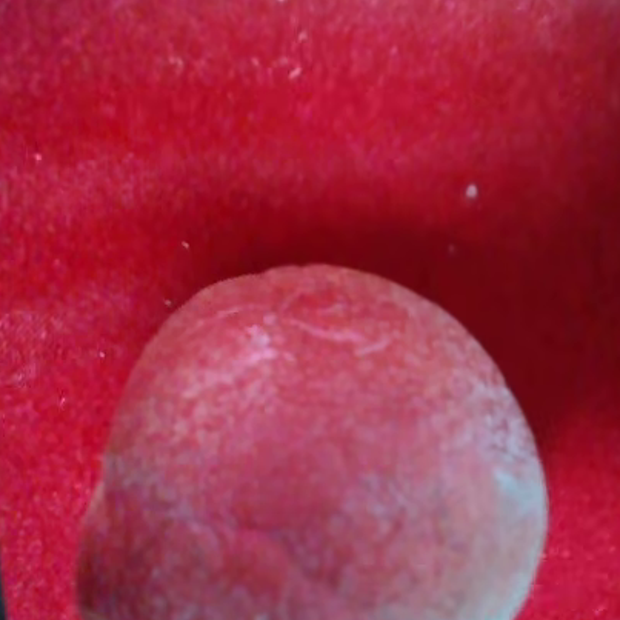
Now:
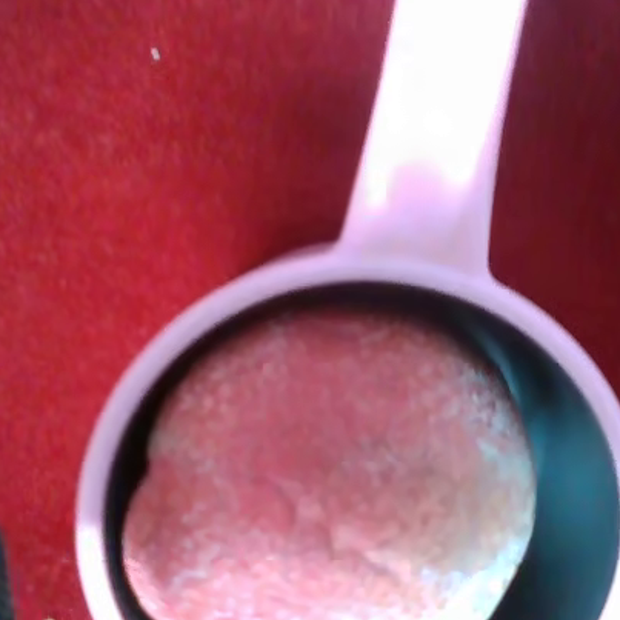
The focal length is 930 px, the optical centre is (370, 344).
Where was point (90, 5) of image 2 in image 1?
out of view
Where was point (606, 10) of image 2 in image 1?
out of view
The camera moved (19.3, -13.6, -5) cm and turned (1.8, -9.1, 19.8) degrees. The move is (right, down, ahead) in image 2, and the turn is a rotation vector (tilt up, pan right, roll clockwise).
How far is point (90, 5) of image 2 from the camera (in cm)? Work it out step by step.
Same point in image 1: out of view, so can't triangulate
Depth ≈ 17.7 cm
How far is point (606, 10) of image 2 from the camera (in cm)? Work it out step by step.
Same point in image 1: out of view, so can't triangulate
Depth ≈ 18.2 cm
